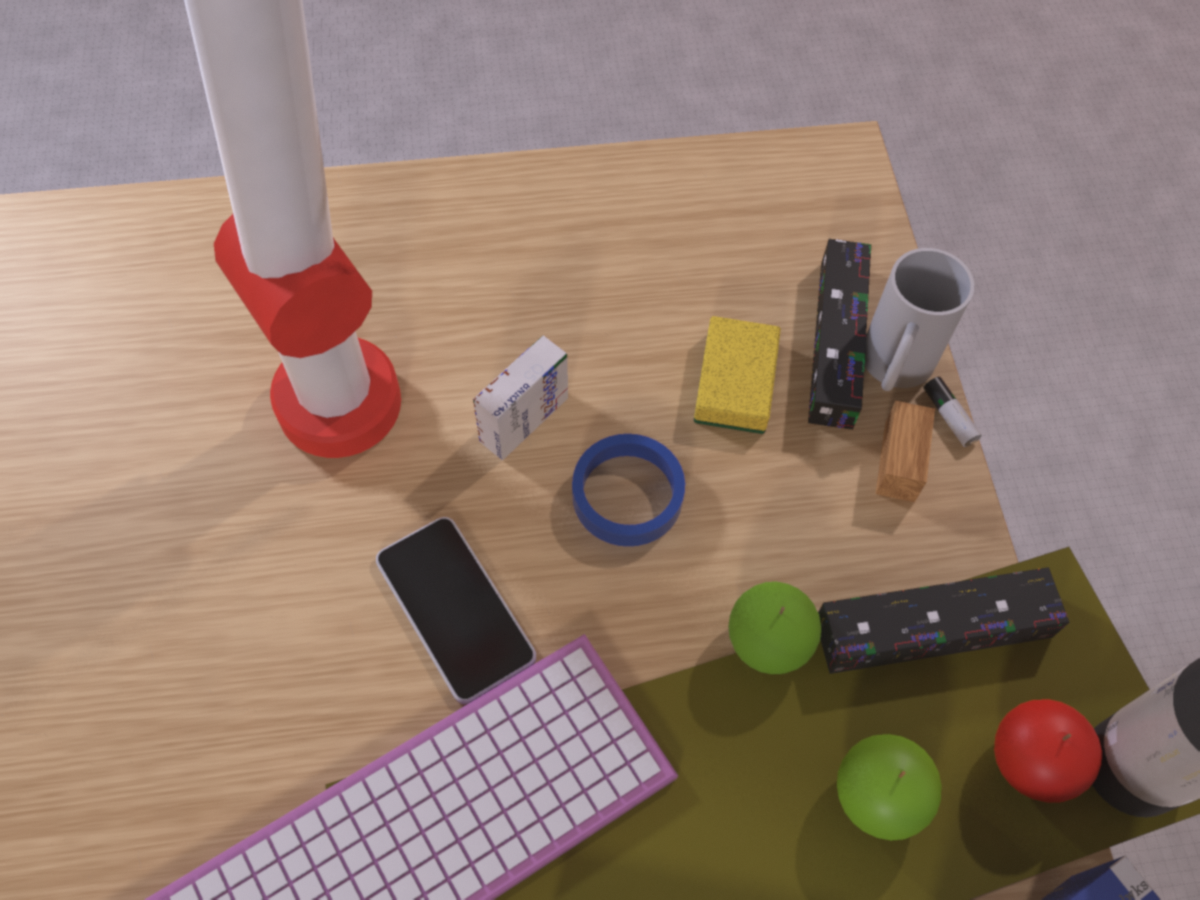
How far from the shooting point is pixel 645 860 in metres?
0.838

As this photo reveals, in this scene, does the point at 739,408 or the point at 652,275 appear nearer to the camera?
the point at 739,408

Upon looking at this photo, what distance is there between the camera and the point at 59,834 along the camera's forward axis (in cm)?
84.1

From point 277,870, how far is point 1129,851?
1.235m

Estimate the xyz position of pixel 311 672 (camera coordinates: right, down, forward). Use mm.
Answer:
(-226, 174, 901)

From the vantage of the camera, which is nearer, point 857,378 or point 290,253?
point 290,253

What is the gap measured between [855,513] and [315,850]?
0.502m

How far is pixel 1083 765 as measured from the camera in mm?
813

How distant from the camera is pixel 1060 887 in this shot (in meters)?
0.820

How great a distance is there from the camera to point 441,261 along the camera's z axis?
1.091 m

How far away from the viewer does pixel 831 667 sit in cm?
89.7

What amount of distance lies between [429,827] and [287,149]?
0.479 m

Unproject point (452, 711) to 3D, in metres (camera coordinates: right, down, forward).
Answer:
(-0.114, 0.202, 0.888)

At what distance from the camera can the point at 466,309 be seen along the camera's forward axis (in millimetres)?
1065

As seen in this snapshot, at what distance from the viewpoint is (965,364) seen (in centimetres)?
193.3

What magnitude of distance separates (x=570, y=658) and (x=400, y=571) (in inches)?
6.22

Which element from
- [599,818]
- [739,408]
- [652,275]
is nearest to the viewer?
[599,818]
